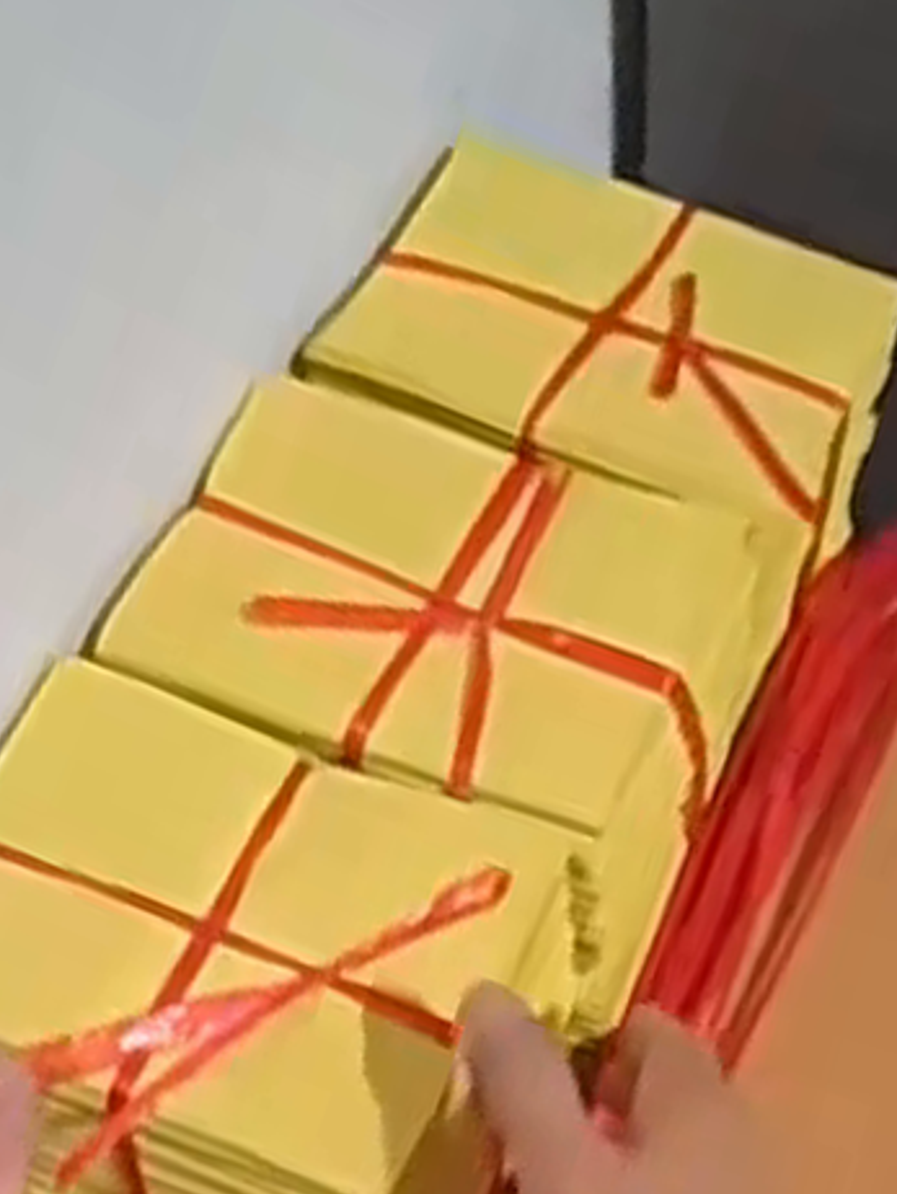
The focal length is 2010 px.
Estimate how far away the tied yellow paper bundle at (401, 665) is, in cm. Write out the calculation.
Opposite edges: (148, 554), (711, 789)
Actual span ≈ 19.5 cm
Span in pixels = √((711 − 148)² + (789 − 554)²) = 610 px
Distance = focal length × actual span / span in pixels = 2010 × 19.5 / 610 = 64.3 cm
